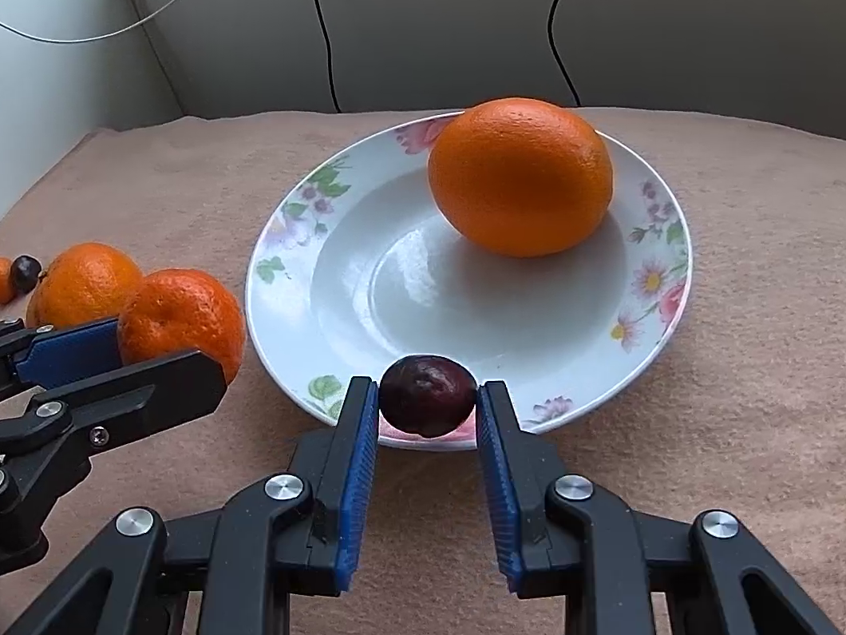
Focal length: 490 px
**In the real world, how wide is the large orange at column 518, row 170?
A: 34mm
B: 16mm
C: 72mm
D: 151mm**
C

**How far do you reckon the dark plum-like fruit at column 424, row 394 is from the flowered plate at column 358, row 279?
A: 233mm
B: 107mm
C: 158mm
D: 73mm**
B

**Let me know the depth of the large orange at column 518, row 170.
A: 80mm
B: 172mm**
B

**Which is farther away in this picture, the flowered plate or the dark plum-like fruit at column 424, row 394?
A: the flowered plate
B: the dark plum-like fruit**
A

